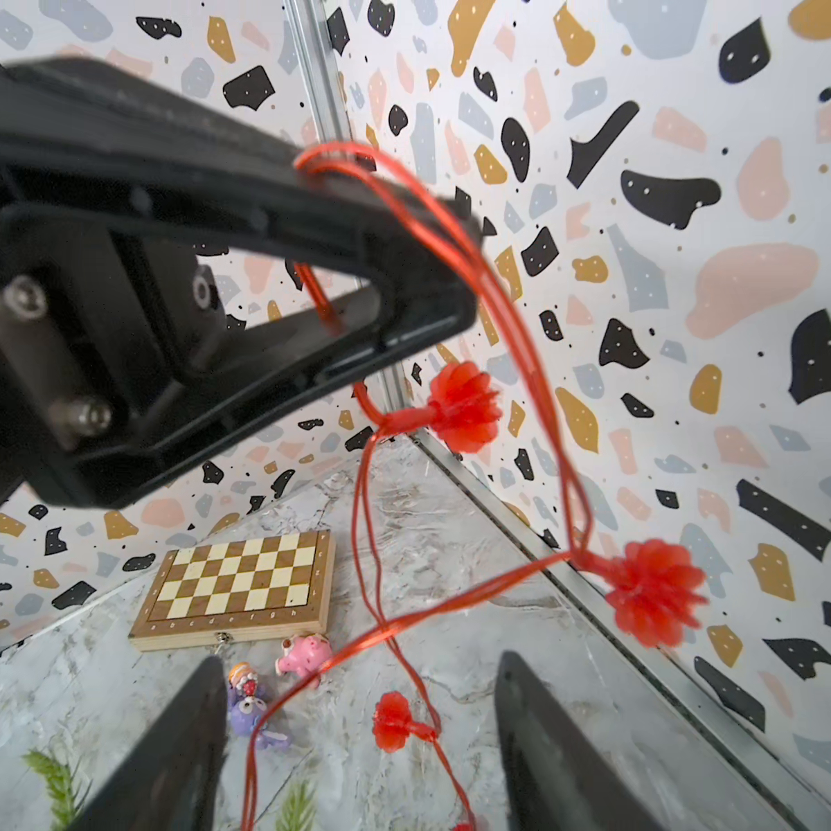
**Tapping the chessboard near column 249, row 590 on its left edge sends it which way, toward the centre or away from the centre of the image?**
toward the centre

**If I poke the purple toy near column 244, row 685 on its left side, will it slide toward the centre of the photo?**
yes

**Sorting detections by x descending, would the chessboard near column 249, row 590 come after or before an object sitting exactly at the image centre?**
after

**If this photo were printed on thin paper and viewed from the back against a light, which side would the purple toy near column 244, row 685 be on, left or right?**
right

